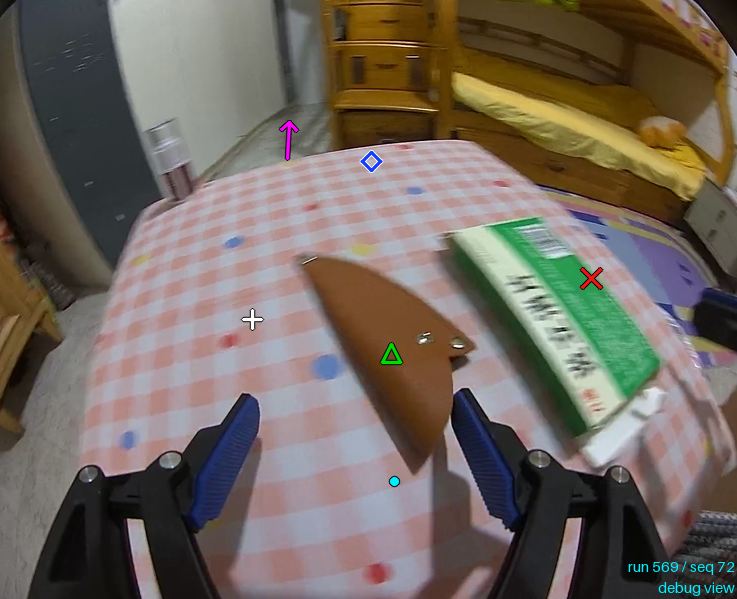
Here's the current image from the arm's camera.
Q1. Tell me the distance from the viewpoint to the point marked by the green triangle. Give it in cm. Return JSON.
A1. {"result_cm": 13.8}

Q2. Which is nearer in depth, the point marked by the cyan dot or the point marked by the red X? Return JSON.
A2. {"result": "point marked by the cyan dot"}

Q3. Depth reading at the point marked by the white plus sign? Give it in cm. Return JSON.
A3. {"result_cm": 17.4}

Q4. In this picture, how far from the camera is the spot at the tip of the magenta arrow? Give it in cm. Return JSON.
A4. {"result_cm": 183.0}

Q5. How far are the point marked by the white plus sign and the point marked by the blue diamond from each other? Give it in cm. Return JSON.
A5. {"result_cm": 23.0}

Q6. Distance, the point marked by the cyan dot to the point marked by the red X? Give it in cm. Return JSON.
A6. {"result_cm": 16.2}

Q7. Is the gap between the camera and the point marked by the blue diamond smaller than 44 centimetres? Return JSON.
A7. {"result": true}

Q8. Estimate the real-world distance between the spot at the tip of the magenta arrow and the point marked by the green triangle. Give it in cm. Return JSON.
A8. {"result_cm": 216.5}

